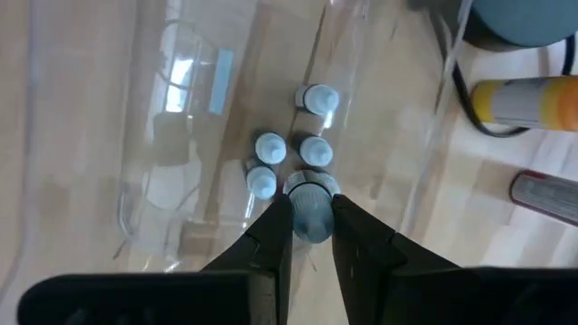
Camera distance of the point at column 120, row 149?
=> 18.9cm.
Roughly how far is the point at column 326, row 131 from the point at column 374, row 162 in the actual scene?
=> 4.7cm.
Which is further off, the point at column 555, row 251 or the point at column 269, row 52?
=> The point at column 555, row 251.
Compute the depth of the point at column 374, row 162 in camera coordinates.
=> 23.3cm.
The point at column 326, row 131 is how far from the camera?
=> 21.8cm.
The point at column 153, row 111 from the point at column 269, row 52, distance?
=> 8.4cm.
